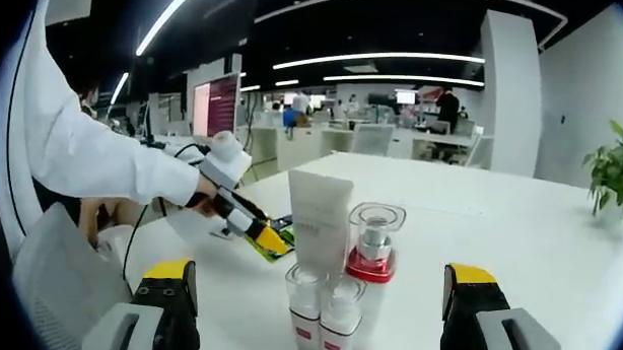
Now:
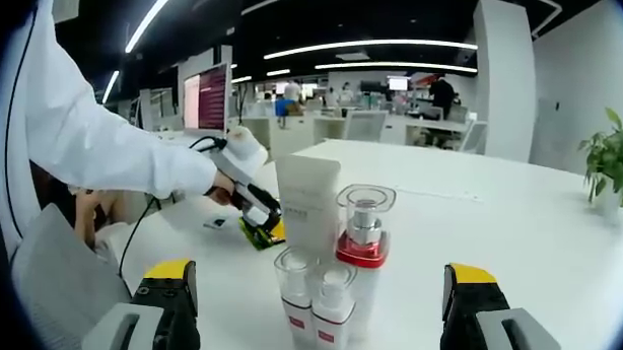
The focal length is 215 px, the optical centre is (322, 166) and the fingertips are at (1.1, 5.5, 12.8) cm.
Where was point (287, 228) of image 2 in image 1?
[298, 243]
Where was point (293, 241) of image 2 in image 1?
[304, 256]
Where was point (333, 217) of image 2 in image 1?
[344, 234]
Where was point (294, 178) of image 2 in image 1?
[308, 194]
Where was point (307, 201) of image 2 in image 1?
[320, 217]
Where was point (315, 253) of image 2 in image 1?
[324, 267]
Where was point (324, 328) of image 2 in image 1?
[330, 339]
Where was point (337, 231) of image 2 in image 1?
[347, 247]
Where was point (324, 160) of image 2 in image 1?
[338, 179]
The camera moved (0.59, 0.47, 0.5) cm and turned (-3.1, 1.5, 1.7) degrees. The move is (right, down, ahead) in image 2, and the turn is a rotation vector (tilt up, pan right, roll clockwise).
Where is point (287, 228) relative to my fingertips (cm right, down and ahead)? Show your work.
Same point in image 1: (298, 243)
Lens distortion: small
With the camera's turn undone = (298, 243) rotated by (3.1, -1.5, -1.7) degrees = (295, 231)
Disparity in x = 295 - 287 = 8 px, too small to triangulate
Depth ~ 17.9 cm
Right of the camera ~ -3.0 cm
Down from the camera ~ 5.4 cm
From the fingertips = (right, down, depth) - fingertips = (-3.0, 5.4, 17.9) - (1.1, 5.5, 12.8) = (-4.1, -0.1, 5.1) cm
If I closed now, would that point be between the fingertips? no
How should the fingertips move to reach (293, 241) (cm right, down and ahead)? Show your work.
Same point in image 1: (304, 256)
Lens distortion: small
With the camera's turn undone = (304, 256) rotated by (3.1, -1.5, -1.7) degrees = (301, 243)
Disparity in x = 301 - 293 = 8 px, too small to triangulate
Depth ~ 17.7 cm
Right of the camera ~ -2.5 cm
Down from the camera ~ 6.6 cm
From the fingertips = (right, down, depth) - fingertips = (-2.5, 6.6, 17.7) - (1.1, 5.5, 12.8) = (-3.6, 1.1, 4.9) cm
If I closed now, would that point be between the fingertips? no
